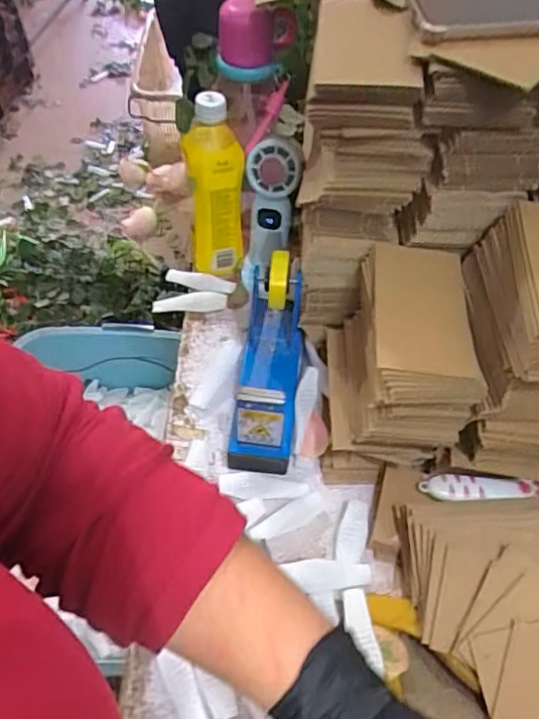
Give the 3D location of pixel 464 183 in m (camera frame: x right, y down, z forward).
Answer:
(0.162, -0.146, 0.475)

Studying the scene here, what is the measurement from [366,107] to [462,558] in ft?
1.180

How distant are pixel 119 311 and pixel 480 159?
57.52 inches

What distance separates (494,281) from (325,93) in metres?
0.197

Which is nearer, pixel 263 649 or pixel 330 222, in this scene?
pixel 263 649

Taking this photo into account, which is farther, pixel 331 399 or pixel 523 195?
pixel 331 399

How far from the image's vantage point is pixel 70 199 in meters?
2.555

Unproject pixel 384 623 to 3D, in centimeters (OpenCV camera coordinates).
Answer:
(9.4, 21.6, 47.3)

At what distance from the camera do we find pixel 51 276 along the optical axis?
207.3 centimetres

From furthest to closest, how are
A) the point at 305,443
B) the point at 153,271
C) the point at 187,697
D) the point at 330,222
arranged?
1. the point at 153,271
2. the point at 305,443
3. the point at 330,222
4. the point at 187,697

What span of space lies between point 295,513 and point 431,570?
0.133m

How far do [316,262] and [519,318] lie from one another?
0.206 meters

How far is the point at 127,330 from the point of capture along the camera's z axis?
1.358 meters

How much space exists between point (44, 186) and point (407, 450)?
8.228ft

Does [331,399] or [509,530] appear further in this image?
[331,399]

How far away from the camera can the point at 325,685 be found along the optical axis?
0.248 m

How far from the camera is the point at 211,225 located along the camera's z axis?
0.712 metres

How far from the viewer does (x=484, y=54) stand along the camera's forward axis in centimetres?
41.6

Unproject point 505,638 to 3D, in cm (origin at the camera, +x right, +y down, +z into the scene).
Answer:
(18.0, 21.3, 44.1)

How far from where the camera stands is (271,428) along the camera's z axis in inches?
20.80

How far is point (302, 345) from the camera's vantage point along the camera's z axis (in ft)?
2.128

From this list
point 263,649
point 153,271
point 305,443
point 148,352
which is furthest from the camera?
point 153,271

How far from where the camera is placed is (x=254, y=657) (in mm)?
251
